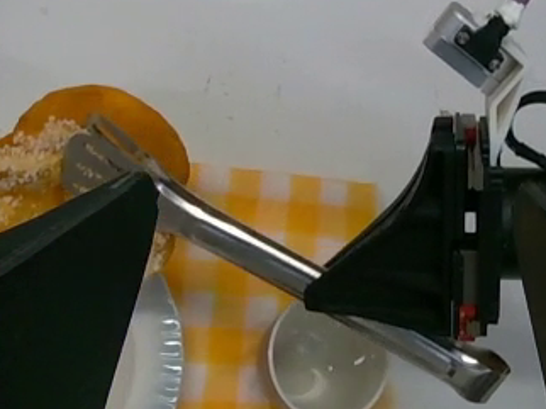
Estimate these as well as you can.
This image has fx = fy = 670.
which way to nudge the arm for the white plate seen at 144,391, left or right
The white plate seen at 144,391? left.
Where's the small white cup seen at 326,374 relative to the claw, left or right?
Left, that's it.
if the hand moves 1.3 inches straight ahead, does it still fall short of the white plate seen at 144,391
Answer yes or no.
yes
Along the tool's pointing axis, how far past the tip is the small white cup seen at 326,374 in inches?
3.0 inches ahead.
